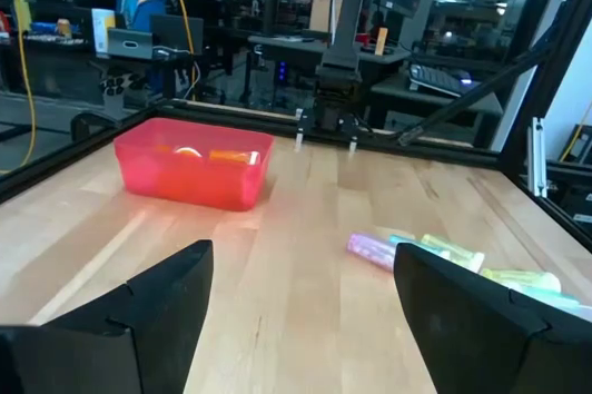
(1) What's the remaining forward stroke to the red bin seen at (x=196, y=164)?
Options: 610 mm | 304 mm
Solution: 304 mm
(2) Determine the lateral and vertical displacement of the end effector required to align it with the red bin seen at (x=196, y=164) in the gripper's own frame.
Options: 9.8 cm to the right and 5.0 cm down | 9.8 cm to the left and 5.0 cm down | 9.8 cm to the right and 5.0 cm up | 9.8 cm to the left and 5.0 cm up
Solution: 9.8 cm to the left and 5.0 cm down
